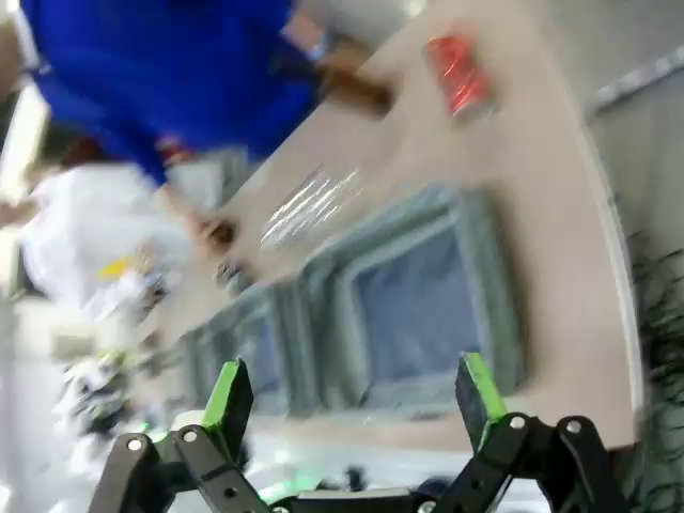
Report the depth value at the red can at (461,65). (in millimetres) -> 401 mm
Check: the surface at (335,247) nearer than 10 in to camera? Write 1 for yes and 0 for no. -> 0
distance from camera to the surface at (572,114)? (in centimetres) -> 33.0 cm
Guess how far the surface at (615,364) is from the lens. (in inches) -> 11.5 in
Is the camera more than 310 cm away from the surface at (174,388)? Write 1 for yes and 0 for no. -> 0
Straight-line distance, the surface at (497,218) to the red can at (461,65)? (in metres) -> 0.186 m
